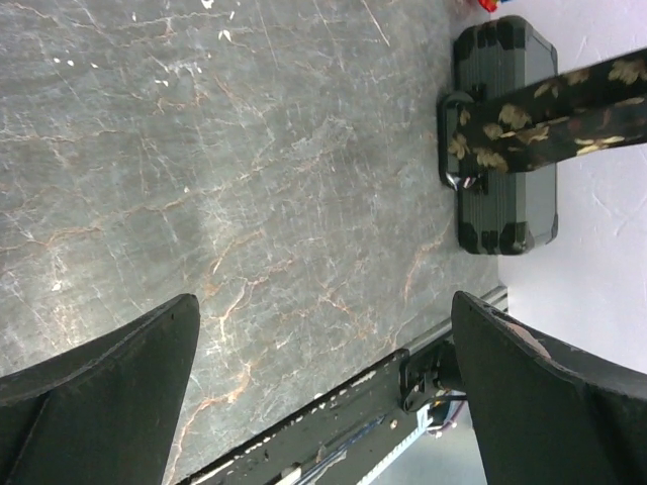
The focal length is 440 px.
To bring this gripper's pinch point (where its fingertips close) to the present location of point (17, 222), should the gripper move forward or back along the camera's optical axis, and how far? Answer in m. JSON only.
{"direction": "forward", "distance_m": 0.091}

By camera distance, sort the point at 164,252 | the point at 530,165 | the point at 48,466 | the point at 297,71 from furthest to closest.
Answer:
1. the point at 530,165
2. the point at 297,71
3. the point at 164,252
4. the point at 48,466

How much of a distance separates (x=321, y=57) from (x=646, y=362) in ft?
2.362

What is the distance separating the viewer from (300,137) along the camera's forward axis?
406 millimetres

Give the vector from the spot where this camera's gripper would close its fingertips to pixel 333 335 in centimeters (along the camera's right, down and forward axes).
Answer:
(1.0, 7.8, 30.1)

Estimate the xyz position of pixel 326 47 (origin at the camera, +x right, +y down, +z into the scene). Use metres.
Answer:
(0.003, -0.192, 0.429)

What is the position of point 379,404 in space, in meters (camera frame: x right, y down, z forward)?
(0.067, 0.193, 0.516)

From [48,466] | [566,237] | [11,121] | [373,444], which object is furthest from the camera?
[566,237]

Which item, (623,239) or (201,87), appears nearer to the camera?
(201,87)

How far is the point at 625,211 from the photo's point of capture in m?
0.702

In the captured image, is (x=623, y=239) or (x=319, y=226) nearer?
(x=319, y=226)

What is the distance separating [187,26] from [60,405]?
1.015ft

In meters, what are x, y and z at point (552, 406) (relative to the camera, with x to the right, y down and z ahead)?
(0.042, 0.030, 0.080)

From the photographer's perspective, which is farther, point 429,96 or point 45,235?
point 429,96

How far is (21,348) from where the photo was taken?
0.243 metres

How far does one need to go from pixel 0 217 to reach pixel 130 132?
92 mm

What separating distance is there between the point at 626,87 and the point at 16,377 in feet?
1.531

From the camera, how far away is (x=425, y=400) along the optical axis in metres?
0.578

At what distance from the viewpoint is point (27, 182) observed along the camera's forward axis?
0.799 feet

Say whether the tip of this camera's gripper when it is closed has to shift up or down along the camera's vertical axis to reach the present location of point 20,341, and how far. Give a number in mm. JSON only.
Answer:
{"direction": "down", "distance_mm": 36}

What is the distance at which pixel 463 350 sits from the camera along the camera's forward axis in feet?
0.432

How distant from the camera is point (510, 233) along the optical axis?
0.614 m

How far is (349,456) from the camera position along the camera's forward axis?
1.543 ft

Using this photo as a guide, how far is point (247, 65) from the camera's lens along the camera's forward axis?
1.172ft

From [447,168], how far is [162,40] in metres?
0.423

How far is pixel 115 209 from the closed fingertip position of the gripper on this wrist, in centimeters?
19.1

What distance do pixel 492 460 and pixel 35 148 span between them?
0.269 metres
